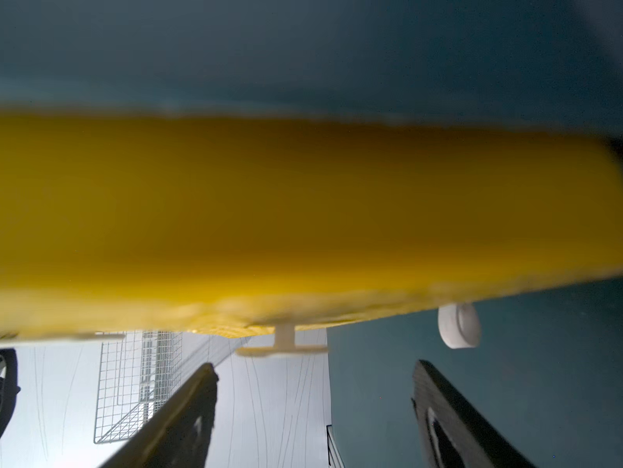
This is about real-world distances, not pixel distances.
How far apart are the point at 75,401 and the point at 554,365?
828mm

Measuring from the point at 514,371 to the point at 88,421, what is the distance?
801 millimetres

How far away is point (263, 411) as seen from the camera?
628 millimetres

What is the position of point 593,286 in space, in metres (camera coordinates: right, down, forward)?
(0.106, 0.019, 0.100)

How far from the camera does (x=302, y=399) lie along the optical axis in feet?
2.113

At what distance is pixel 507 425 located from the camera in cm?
13.6

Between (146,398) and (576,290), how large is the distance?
73.4 cm

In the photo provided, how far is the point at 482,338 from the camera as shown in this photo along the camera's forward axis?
0.151 meters

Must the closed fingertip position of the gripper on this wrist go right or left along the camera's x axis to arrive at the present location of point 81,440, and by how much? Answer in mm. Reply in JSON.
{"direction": "left", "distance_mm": 495}

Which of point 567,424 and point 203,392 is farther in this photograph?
point 567,424

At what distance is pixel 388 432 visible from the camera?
0.274m

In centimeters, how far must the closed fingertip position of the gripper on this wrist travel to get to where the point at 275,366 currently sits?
61.0

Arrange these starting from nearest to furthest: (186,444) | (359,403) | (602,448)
1. (186,444)
2. (602,448)
3. (359,403)

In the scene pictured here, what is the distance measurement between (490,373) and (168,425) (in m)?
0.159

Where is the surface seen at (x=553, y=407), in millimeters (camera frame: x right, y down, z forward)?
(103, 69, 114)

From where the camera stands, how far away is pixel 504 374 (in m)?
0.137

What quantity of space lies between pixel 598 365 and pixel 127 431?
757mm

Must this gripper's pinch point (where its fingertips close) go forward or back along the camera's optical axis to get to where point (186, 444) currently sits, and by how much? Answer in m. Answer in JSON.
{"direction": "back", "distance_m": 0.018}

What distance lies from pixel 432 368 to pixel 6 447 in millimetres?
887

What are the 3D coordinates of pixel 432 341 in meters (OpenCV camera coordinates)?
(0.090, 0.074, 0.197)

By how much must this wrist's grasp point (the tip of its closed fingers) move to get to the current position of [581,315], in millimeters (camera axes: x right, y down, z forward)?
(105, -20, 8)

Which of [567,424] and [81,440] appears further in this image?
[81,440]

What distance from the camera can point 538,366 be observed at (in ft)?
0.393

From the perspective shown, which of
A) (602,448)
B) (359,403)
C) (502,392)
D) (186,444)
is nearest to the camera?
(186,444)

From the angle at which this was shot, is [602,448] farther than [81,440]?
No

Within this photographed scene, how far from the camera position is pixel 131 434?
55.5 centimetres

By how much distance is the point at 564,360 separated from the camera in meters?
0.109
